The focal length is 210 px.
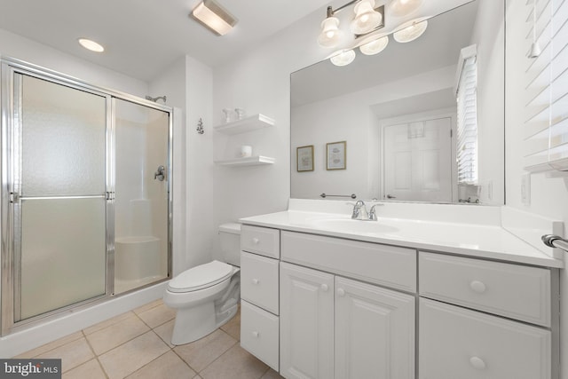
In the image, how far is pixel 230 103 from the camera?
222 cm

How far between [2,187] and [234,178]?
154 cm

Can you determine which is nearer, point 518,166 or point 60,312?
point 518,166

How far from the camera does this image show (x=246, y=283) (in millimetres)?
1257

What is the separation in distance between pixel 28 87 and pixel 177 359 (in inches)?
81.8

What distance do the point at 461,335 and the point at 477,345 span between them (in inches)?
1.6

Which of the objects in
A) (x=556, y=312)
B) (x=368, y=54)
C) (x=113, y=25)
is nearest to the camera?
(x=556, y=312)

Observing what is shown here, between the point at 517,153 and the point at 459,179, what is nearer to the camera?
the point at 517,153

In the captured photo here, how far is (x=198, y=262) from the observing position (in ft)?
7.38

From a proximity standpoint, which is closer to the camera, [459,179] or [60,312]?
[459,179]

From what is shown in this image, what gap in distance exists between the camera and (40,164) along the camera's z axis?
1.52 meters

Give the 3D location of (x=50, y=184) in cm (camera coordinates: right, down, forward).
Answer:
(-172, -4, 156)

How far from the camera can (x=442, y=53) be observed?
1170 millimetres

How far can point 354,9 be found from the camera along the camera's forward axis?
138 cm

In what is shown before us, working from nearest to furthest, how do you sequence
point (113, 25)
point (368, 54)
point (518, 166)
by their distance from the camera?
point (518, 166), point (368, 54), point (113, 25)

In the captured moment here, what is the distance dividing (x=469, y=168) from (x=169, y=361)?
6.73 ft

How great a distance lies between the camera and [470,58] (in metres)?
1.10

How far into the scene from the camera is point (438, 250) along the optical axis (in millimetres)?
710

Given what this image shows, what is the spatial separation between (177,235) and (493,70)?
2.61m

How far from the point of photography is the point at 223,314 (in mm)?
1718

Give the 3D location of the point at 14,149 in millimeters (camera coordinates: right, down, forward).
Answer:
(-1783, -264, 1400)

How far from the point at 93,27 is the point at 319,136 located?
217cm

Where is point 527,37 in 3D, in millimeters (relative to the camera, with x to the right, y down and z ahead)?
(792, -493, 688)
